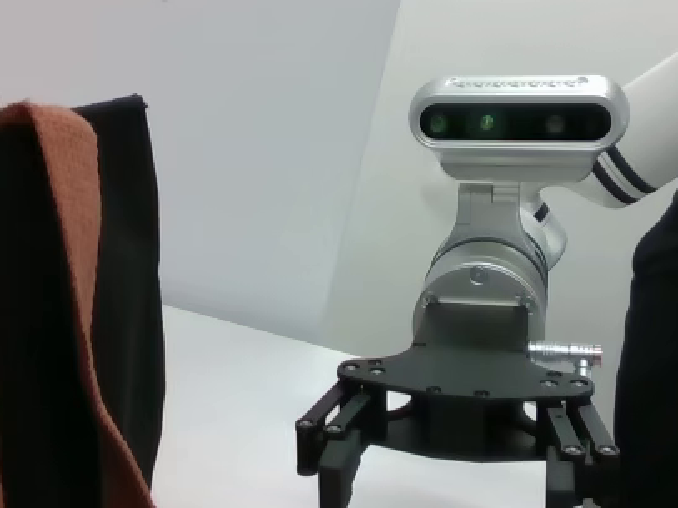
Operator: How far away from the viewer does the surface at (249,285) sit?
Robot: 89 cm.
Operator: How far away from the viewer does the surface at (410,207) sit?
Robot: 190 cm.
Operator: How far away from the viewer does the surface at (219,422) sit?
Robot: 65 cm.
